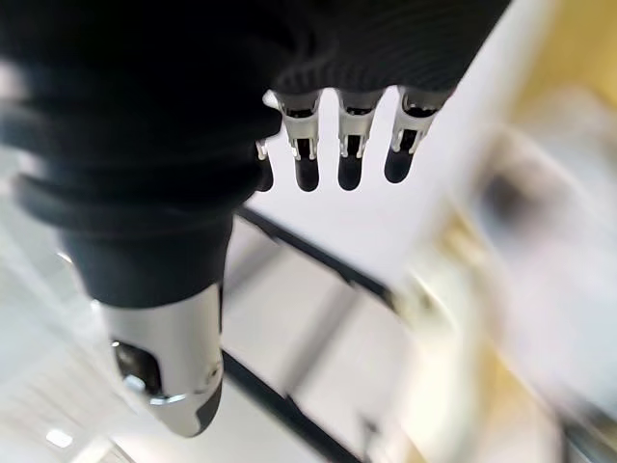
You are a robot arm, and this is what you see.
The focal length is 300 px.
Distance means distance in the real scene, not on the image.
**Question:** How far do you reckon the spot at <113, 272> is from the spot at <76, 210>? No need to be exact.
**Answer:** 12 millimeters

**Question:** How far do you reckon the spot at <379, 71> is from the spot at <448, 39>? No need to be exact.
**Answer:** 14 millimeters

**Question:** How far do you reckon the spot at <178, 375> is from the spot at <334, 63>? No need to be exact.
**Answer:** 75 millimeters

